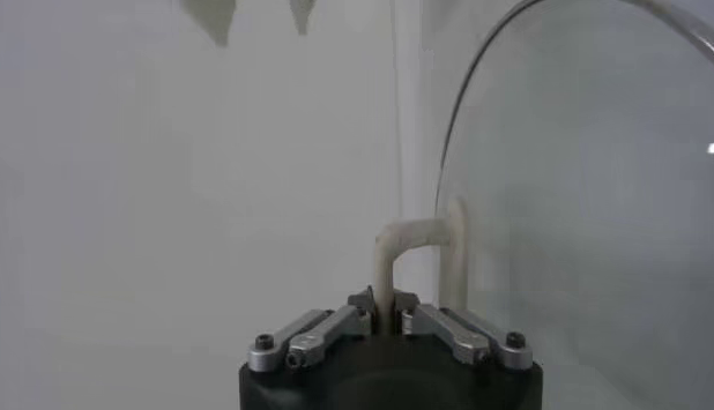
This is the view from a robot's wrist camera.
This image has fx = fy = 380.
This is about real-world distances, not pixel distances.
The distance from pixel (580, 277) to pixel (217, 211) is 472 millimetres.
Going straight from pixel (46, 180) to pixel (188, 243) covers 207 millimetres.
The z-distance from the camera to pixel (549, 345) is 207 millimetres.
The estimated depth of pixel (188, 243) from the camera is 532 millimetres.
The distance from the camera to pixel (580, 277) is 178 millimetres.
Between pixel (549, 345) and pixel (642, 285), the distance is 84 millimetres.
